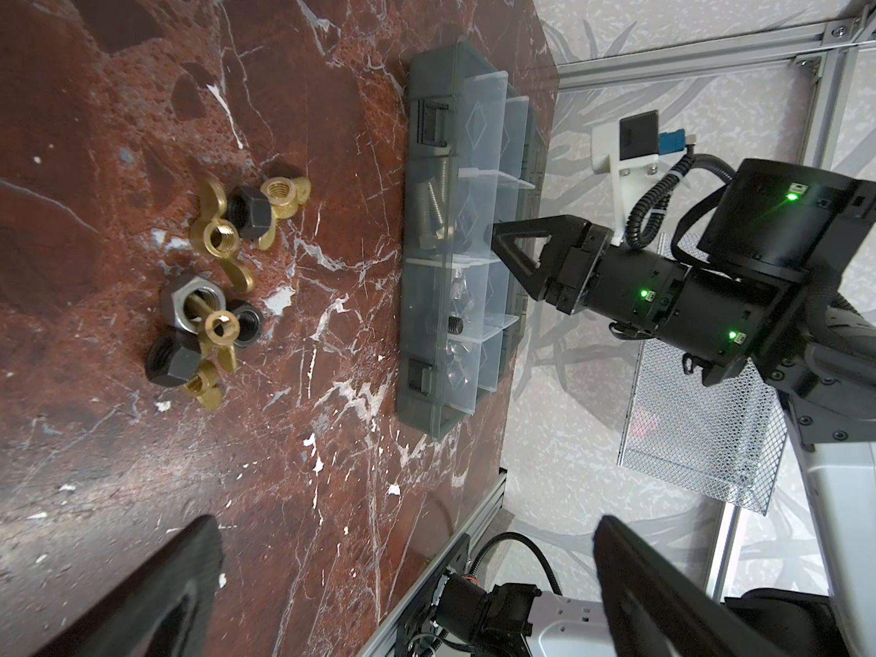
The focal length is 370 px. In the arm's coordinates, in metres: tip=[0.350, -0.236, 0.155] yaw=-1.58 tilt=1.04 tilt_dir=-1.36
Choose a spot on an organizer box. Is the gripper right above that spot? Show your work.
Organizer box: pixel (420, 397)
Spot straight below the gripper: (140, 400)
Offset right in the image: about 0.196 m
Offset up in the image: about -0.073 m
Image right, in the arm's axes = (cos(yaw), sin(yaw)) = (cos(-1.58), sin(-1.58)) = (-0.009, -1.000)
Image up, in the arm's axes = (-sin(yaw), cos(yaw)) = (1.000, -0.009)
Move = offset right * image right + offset up * image up = 0.196 * (-0.009, -1.000) + (-0.073) * (1.000, -0.009) = (-0.075, -0.195) m
Goal = tip + move = (0.350, -0.236) + (-0.075, -0.195) = (0.275, -0.431) m
Length of the move = sqrt((-0.075)^2 + (-0.195)^2) = 0.209 m
Lined up (within 0.02 m)? 0.209 >= 0.02, so no
